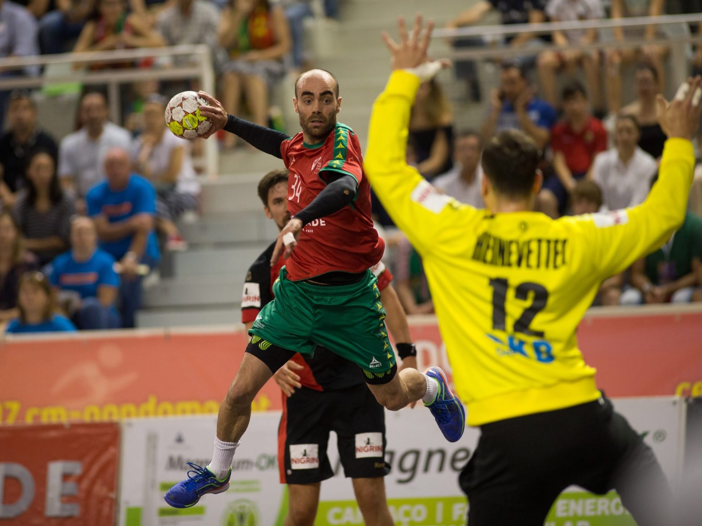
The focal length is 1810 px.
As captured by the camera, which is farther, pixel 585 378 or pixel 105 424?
pixel 105 424

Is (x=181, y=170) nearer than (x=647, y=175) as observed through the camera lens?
No

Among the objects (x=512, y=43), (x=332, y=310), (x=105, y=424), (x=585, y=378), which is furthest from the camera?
(x=512, y=43)

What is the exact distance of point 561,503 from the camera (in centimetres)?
1297

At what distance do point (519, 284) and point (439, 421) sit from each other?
319 centimetres

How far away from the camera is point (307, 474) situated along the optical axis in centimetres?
1062

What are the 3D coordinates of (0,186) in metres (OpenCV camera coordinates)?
(-4.27, -0.93, 22.07)

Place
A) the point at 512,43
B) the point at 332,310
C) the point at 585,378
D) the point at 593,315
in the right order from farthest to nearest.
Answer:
the point at 512,43 > the point at 593,315 > the point at 332,310 > the point at 585,378

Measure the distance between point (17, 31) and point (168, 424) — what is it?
13.5 m

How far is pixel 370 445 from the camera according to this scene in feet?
34.7

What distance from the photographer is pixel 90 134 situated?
22.0 meters

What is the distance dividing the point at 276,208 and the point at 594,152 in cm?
932

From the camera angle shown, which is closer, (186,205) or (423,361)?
(423,361)

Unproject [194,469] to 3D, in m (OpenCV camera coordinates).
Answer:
(-0.86, 1.13, 9.94)

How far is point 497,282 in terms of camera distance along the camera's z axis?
7.31 m

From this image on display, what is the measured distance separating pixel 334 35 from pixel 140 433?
13.8m

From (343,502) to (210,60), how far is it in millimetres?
10300

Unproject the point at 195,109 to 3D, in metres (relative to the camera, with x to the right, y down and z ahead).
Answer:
(-0.84, -0.82, 9.73)

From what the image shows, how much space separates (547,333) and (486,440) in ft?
1.62

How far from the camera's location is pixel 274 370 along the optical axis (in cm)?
946

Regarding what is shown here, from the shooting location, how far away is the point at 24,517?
13.0 m

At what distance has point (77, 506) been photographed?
42.9 ft

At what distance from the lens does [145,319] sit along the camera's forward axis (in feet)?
66.0
